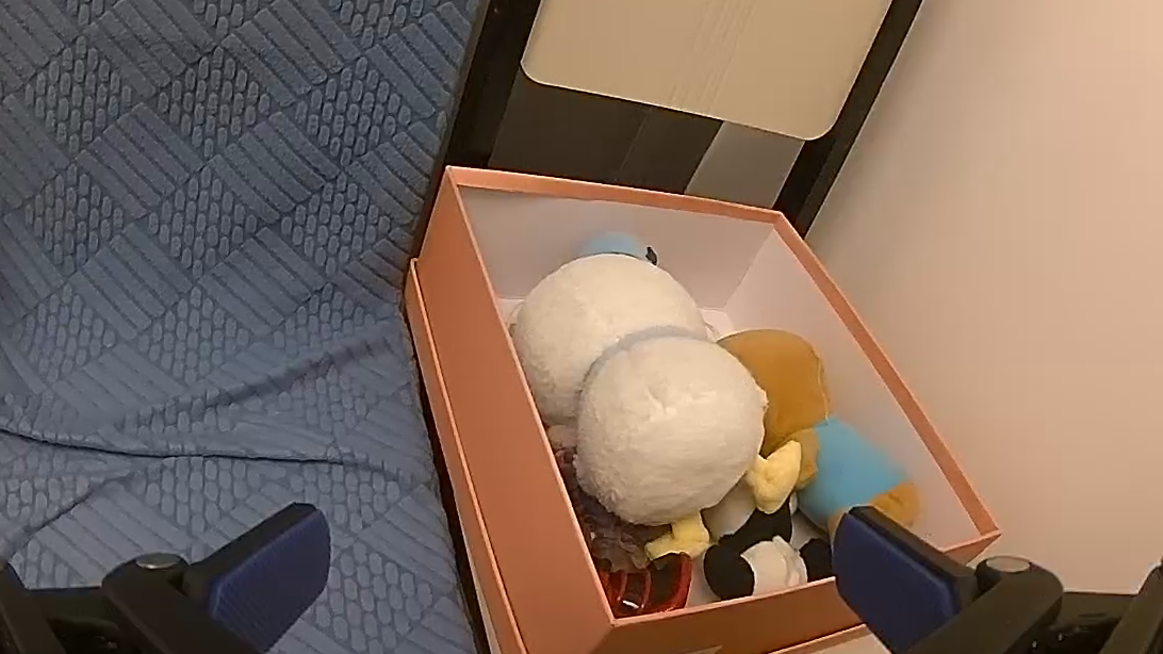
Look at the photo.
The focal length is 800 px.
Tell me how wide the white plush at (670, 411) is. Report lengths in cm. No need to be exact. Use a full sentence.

A grasp on the white plush at (670, 411) requires a jaw opening of about 10 cm.

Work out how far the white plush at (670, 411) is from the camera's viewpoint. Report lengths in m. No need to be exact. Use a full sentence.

The distance from the camera to the white plush at (670, 411) is 0.42 m.

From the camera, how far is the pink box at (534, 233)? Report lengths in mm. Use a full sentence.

From where the picture was taken, the pink box at (534, 233) is about 604 mm away.

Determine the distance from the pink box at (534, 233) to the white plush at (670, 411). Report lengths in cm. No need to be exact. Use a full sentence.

Measured point to point, the pink box at (534, 233) and the white plush at (670, 411) are 23 cm apart.

